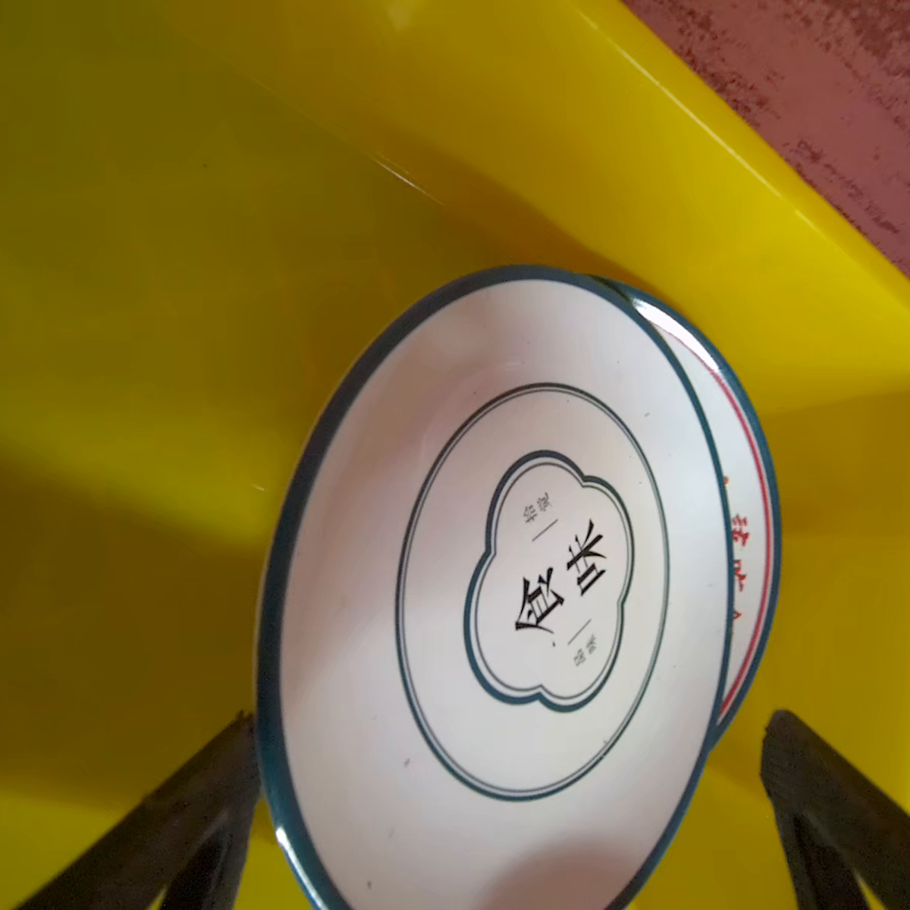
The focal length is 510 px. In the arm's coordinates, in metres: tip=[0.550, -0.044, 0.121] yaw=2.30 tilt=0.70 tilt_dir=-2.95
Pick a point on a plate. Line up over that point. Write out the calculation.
Plate: at (495, 649)
Spot straight below the gripper: (443, 683)
Error right in the image ≈ 0.017 m
Error up in the image ≈ 0.005 m
Image right, in the arm's axes = (cos(yaw), sin(yaw)) = (cos(2.30), sin(2.30)) = (-0.666, 0.746)
Image up, in the arm's axes = (-sin(yaw), cos(yaw)) = (-0.746, -0.666)
Move = error right × image right + error up × image up = 0.017 × (-0.666, 0.746) + 0.005 × (-0.746, -0.666) = (-0.015, 0.009) m
New position = tip + move = (0.550, -0.044) + (-0.015, 0.009) = (0.535, -0.035) m
Distance to move = √((-0.015)² + 0.009²) = 0.017 m
Lined up before the move (within 0.02 m)? 0.017 < 0.02, so yes
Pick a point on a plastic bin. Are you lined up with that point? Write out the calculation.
Plastic bin: at (120, 206)
Spot straight below the gripper: (443, 683)
Error right in the image ≈ -0.090 m
Error up in the image ≈ 0.130 m
Image right, in the arm's axes = (cos(yaw), sin(yaw)) = (cos(2.30), sin(2.30)) = (-0.666, 0.746)
Image up, in the arm's axes = (-sin(yaw), cos(yaw)) = (-0.746, -0.666)
Move = error right × image right + error up × image up = -0.090 × (-0.666, 0.746) + 0.130 × (-0.746, -0.666) = (-0.037, -0.154) m
New position = tip + move = (0.550, -0.044) + (-0.037, -0.154) = (0.513, -0.198) m
Distance to move = √((-0.037)² + (-0.154)²) = 0.158 m
Lined up (within 0.02 m)? 0.158 ≥ 0.02, so no
